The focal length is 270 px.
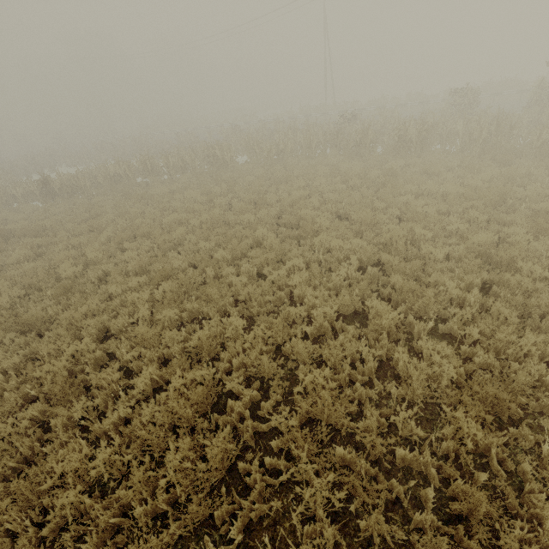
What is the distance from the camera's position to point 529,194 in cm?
875

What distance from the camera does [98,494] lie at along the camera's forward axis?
3.79 meters

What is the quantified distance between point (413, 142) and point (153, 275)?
14.6 metres

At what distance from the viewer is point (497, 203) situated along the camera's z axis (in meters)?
9.20

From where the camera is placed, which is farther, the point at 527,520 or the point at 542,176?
the point at 542,176

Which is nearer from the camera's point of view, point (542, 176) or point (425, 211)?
point (425, 211)

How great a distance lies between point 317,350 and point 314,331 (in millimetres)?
632

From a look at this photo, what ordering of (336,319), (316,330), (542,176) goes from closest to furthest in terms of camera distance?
(316,330) → (336,319) → (542,176)

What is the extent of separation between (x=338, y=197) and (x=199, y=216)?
5.71m

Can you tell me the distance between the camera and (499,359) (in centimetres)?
469

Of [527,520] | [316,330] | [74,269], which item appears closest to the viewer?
[527,520]

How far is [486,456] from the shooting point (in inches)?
143

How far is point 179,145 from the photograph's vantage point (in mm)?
25172

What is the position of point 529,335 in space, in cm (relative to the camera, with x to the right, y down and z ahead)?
(405, 97, 436)

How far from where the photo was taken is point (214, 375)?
16.2 feet

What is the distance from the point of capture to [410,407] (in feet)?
14.1

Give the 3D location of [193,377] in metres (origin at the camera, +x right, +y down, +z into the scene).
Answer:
(-1.48, 1.89, 5.02)

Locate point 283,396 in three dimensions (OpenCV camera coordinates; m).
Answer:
(0.15, 2.10, 4.71)

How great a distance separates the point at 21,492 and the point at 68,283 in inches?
249

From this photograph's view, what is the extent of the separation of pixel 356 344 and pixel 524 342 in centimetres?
255

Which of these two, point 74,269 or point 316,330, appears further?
point 74,269

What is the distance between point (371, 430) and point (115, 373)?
4.34 meters
